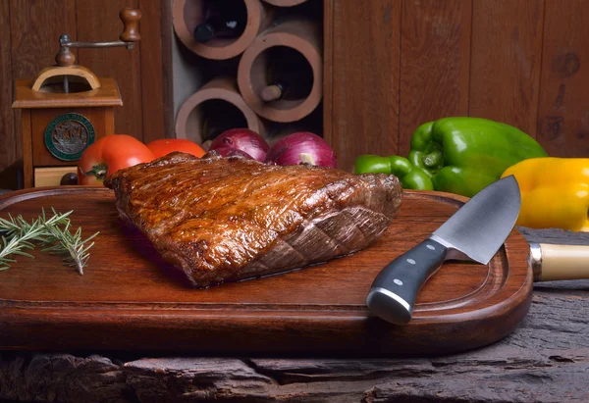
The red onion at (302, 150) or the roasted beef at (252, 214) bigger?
The roasted beef.
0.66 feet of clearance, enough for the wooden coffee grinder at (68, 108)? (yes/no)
Yes.
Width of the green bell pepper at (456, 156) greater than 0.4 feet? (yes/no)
No.
